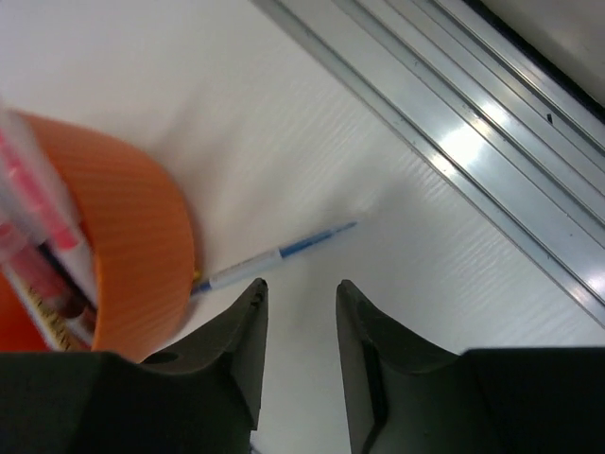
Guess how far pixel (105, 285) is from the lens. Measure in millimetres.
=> Somewhere near 141 millimetres.
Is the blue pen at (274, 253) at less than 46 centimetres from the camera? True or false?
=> True
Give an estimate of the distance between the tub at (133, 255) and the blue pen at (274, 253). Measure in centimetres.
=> About 8.6 centimetres apart.
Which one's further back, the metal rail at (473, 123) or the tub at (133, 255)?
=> The metal rail is further.
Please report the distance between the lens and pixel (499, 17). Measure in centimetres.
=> Roughly 22.1 centimetres.
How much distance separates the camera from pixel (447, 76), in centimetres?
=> Around 21.1 centimetres.
